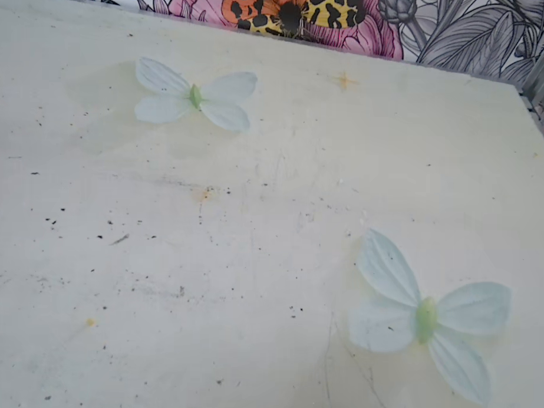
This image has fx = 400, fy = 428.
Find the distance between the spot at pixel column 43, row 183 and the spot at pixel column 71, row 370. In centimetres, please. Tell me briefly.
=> Approximately 11.9 centimetres.
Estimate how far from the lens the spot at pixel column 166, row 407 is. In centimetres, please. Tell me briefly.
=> About 18.3 centimetres.
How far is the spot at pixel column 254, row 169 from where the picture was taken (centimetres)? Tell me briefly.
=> Estimated at 28.9 centimetres.
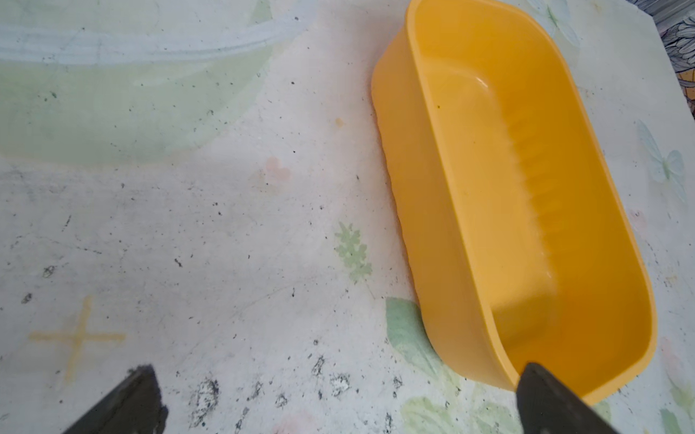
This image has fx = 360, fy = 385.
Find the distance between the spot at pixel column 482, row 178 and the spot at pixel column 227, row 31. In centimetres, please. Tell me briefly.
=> Approximately 22.5 centimetres.
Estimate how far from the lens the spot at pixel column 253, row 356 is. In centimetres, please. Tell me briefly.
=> About 19.3 centimetres.
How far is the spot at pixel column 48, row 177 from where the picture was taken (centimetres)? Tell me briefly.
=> Estimated at 16.8 centimetres.
